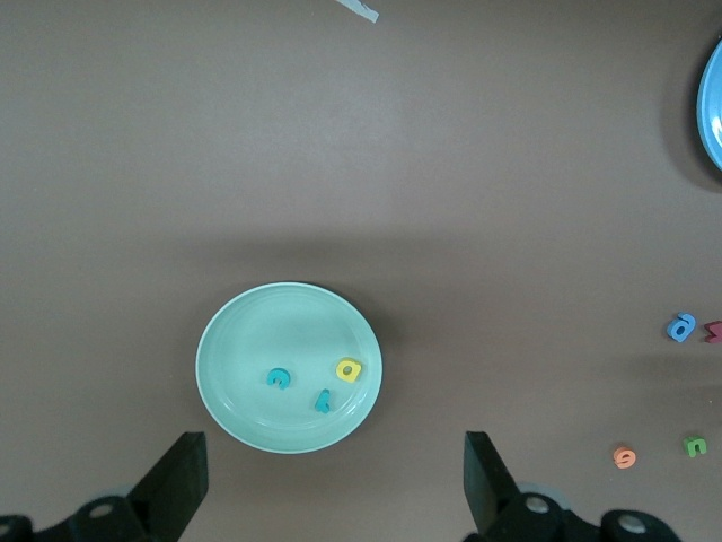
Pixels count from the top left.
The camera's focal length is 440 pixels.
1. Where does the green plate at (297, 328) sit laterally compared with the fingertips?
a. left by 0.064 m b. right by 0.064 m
a
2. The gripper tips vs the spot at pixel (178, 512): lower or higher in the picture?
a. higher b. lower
a
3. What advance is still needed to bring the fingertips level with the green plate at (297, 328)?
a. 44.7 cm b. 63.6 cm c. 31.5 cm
c
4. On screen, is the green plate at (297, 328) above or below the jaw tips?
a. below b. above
b
